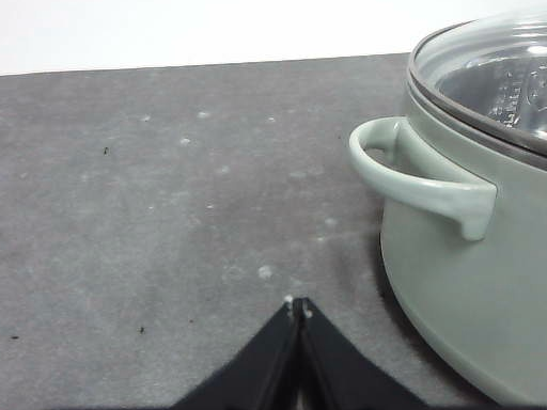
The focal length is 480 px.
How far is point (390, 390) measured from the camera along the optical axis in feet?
0.269

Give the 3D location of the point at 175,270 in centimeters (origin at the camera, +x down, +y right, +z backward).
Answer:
(4.5, -6.7, -33.7)

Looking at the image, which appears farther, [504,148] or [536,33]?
[536,33]

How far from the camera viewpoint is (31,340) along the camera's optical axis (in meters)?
0.290

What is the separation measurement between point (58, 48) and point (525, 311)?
725mm

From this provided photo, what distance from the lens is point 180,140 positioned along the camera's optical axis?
517 millimetres

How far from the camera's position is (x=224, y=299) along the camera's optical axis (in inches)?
12.17

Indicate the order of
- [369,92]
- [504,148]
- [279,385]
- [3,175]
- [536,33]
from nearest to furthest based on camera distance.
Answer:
[279,385], [504,148], [536,33], [3,175], [369,92]

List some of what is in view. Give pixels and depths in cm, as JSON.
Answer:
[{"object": "steamer", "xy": [503, 279], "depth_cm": 18.4}]

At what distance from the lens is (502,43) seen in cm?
30.3

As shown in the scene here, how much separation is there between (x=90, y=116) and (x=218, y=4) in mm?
258

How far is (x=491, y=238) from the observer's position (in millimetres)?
183

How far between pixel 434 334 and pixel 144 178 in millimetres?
306

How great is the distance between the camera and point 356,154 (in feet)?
0.659

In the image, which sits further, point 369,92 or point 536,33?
point 369,92

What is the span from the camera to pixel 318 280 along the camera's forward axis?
31.9 centimetres

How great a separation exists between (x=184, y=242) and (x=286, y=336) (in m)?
0.267

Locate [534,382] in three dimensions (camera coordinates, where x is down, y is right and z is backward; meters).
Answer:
(0.071, 0.104, -0.188)
